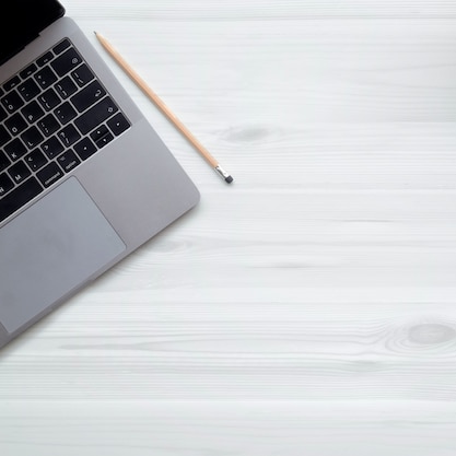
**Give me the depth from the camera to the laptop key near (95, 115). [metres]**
Its depth is about 0.859 metres.

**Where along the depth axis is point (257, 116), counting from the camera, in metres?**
About 0.886 metres.

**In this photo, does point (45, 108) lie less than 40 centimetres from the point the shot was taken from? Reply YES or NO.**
NO.

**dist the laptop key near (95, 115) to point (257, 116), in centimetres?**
I'd say 15.2 centimetres.

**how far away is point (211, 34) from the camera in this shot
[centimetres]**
It's 88.8 centimetres away.

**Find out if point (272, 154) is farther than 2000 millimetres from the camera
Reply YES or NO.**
NO.

